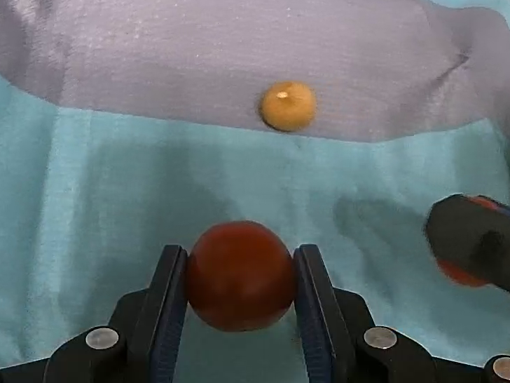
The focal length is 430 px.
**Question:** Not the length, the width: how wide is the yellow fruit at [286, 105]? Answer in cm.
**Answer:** Approximately 2.9 cm

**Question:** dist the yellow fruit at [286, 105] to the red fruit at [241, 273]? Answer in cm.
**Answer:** Approximately 11.6 cm

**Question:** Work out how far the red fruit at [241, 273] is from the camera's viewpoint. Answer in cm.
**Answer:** Approximately 10.7 cm

